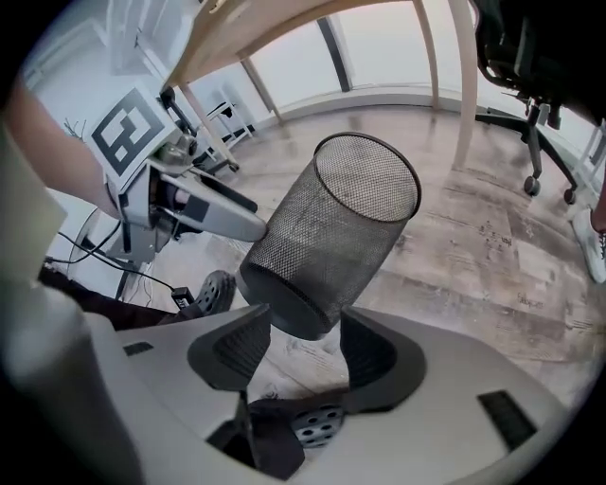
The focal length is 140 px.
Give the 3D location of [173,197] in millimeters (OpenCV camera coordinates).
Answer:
(-111, -36, 96)

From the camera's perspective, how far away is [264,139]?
1.050m

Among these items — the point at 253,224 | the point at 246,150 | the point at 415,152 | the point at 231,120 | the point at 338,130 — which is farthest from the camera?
the point at 231,120

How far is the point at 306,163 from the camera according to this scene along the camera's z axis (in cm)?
60.0

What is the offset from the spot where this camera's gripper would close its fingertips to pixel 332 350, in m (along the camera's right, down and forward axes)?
(0.069, 0.180, 0.148)

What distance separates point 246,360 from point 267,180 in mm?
703

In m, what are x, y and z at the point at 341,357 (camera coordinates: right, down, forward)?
(0.078, 0.244, 0.241)

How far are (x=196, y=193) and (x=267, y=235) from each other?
0.075m

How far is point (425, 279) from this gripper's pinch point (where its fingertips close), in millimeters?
300

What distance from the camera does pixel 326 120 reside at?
809mm

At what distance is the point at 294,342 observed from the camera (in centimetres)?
28.7

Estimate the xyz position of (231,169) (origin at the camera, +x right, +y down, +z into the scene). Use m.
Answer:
(-0.516, -0.503, 0.910)

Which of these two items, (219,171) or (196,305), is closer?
(196,305)

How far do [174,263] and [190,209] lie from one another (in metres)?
0.856

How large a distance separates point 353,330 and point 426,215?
1.259 ft

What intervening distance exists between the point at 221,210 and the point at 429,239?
1.319 feet

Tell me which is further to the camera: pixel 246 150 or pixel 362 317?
pixel 246 150

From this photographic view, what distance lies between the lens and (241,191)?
2.316 feet

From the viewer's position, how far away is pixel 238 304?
1.256 feet

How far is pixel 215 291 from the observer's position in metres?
0.360

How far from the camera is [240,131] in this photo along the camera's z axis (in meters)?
1.482

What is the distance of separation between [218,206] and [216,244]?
54.3 cm

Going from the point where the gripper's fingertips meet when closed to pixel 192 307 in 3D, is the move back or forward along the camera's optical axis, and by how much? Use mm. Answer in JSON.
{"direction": "forward", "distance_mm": 204}

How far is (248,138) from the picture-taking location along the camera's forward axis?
1305 mm

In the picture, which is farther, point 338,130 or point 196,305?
point 338,130

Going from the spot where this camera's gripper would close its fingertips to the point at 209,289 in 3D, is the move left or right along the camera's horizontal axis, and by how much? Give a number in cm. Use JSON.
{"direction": "left", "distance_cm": 26.5}

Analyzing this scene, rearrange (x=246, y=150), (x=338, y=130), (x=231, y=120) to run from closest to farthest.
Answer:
1. (x=338, y=130)
2. (x=246, y=150)
3. (x=231, y=120)
